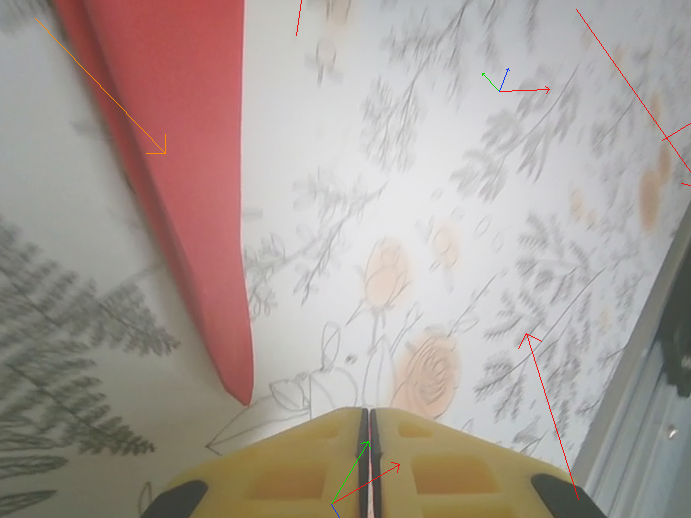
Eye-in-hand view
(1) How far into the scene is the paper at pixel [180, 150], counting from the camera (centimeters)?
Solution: approximately 8.7 centimetres
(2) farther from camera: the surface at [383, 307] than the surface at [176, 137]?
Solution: yes
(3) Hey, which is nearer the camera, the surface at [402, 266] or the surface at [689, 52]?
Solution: the surface at [402, 266]
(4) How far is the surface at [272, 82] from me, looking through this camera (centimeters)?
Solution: approximately 10.2 centimetres
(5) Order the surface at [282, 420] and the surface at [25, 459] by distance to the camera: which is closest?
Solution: the surface at [25, 459]
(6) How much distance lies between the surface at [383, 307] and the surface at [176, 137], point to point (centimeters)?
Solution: approximately 6.8 centimetres
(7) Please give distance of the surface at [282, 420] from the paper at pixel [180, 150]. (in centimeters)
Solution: approximately 6.3 centimetres
